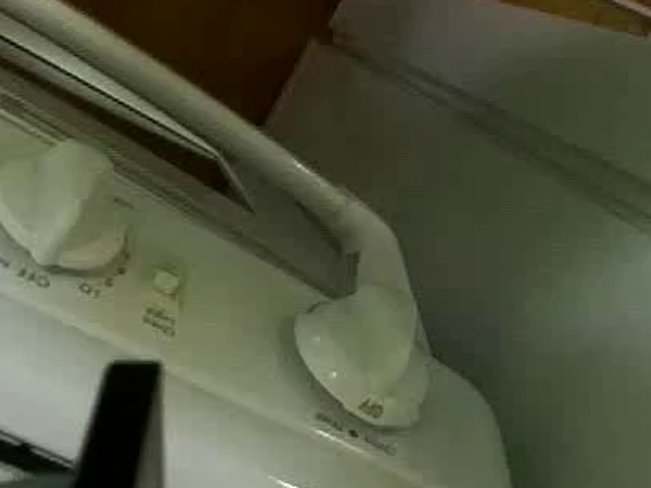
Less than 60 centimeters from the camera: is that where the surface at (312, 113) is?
No.
